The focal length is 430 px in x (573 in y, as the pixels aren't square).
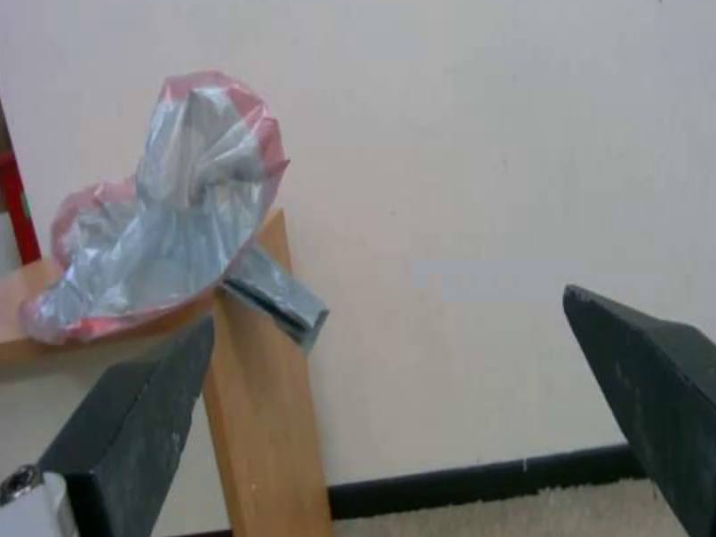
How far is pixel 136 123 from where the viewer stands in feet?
2.122

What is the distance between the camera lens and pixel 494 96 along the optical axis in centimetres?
62.0

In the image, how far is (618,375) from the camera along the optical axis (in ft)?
0.335

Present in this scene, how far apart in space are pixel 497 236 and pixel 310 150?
0.985ft

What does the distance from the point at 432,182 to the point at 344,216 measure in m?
0.138

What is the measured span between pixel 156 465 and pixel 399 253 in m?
0.589

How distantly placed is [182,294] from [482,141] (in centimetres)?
46.2

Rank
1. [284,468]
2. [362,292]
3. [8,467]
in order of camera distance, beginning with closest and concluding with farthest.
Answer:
[8,467], [284,468], [362,292]

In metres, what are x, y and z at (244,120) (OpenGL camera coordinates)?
(-0.109, 0.106, -0.413)

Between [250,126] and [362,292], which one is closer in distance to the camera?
[250,126]

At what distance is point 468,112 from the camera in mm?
626

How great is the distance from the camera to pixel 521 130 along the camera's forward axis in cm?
62.8

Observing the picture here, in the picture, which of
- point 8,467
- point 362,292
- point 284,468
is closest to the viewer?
point 8,467

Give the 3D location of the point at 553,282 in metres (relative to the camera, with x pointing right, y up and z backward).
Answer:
(0.305, -0.016, -0.671)

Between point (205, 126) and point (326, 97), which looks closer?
point (205, 126)

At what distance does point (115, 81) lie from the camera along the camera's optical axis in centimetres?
63.7

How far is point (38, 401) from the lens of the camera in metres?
0.364

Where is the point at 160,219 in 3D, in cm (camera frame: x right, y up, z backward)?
(-18.0, 3.4, -39.1)

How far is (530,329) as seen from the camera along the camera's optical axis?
2.256 feet

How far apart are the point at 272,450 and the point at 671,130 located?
64.3 cm

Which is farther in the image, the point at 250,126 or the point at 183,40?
the point at 183,40

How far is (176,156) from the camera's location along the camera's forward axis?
1.323ft
